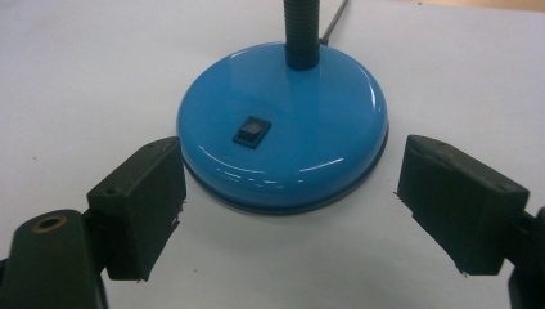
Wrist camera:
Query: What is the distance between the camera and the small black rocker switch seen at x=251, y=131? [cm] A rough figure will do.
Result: About 16 centimeters.
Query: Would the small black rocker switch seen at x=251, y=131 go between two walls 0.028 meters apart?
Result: Yes
